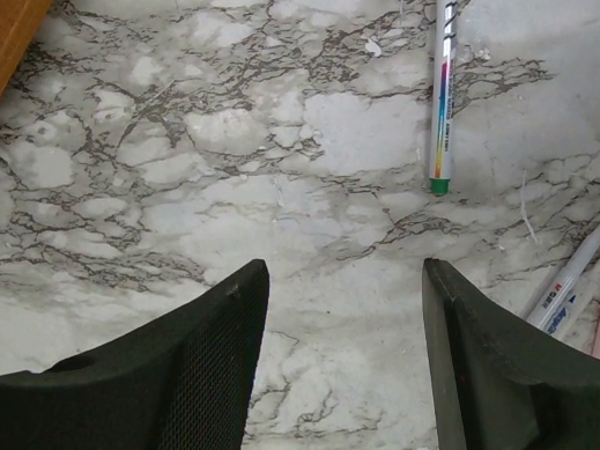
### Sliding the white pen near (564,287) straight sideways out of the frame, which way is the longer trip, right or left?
left

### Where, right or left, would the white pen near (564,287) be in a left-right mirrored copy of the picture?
left

